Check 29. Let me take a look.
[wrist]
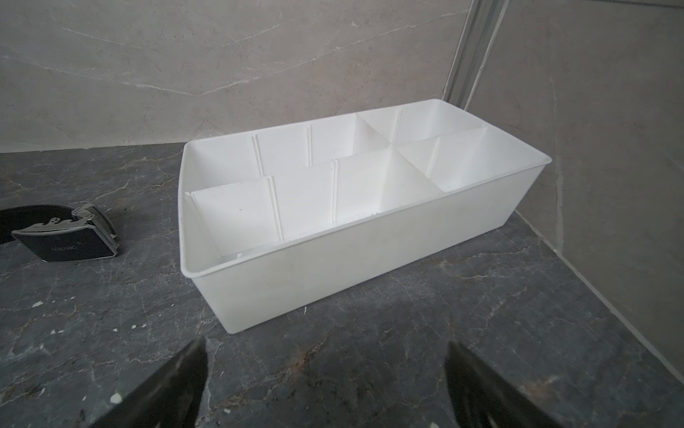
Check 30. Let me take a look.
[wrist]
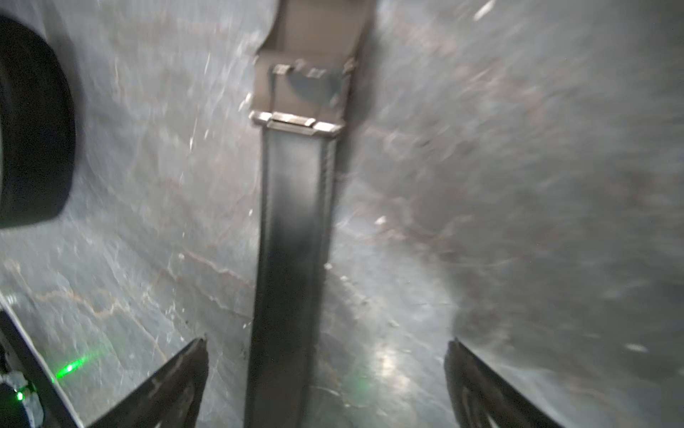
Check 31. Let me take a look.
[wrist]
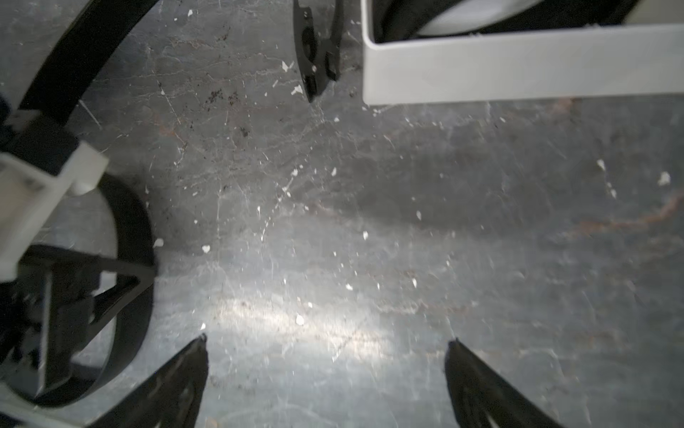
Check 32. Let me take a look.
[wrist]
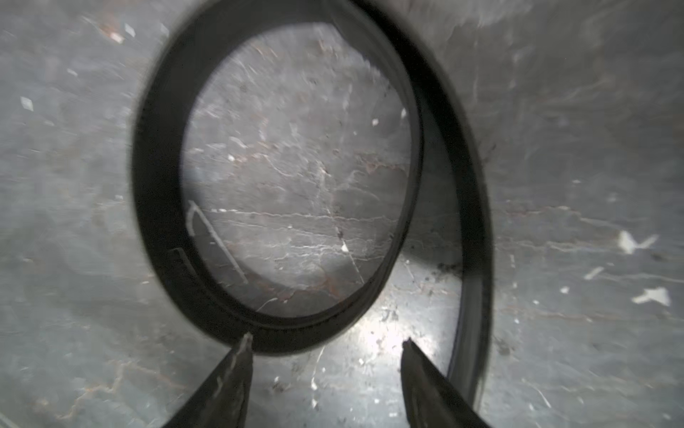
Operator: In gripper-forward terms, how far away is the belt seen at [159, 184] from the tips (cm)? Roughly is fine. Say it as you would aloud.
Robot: Ten centimetres
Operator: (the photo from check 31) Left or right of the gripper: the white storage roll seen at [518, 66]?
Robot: Right
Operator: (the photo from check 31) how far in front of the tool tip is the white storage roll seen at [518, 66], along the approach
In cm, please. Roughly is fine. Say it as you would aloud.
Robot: Fourteen centimetres
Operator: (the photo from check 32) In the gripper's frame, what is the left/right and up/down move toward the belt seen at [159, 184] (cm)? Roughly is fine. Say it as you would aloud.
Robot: Twelve centimetres left and three centimetres up
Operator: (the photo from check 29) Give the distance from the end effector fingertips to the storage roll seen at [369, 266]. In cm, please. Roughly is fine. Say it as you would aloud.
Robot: Twelve centimetres
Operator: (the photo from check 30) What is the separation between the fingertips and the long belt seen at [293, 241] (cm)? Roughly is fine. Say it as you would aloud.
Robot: Five centimetres
